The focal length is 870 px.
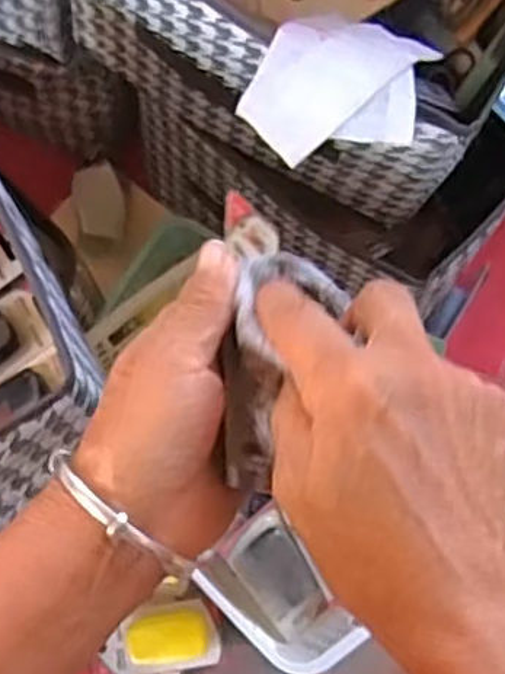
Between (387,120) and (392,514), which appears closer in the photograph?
(392,514)

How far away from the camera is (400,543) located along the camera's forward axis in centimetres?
24.5

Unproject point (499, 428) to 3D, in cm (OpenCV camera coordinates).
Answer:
(7.6, 2.8, 26.9)

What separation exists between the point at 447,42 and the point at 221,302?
16.16 inches

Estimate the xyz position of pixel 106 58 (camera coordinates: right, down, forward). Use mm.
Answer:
(-107, -202, 651)

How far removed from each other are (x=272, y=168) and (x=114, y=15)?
0.149m

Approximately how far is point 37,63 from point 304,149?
0.347 m

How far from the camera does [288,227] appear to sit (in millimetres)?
661

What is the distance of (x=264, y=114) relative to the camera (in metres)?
0.465

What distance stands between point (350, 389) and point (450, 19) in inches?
17.96

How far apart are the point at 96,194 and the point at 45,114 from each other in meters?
0.088

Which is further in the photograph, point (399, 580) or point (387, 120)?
point (387, 120)

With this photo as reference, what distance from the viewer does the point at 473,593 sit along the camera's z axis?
0.802ft

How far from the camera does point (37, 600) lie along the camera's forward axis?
274 millimetres

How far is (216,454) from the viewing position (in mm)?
304

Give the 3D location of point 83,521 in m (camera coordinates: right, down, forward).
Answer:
(-0.055, 0.061, 0.280)

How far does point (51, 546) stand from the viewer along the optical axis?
0.277 metres

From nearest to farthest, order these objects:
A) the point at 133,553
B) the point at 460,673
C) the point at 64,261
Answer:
the point at 460,673, the point at 133,553, the point at 64,261

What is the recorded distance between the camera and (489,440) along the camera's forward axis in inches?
10.44

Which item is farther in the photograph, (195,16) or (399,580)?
(195,16)

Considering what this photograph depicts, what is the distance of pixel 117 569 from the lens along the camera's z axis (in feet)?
0.934

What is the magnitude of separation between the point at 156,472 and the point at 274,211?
40.0 cm

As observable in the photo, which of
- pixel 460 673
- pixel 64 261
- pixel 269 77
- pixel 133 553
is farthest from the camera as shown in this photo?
pixel 64 261
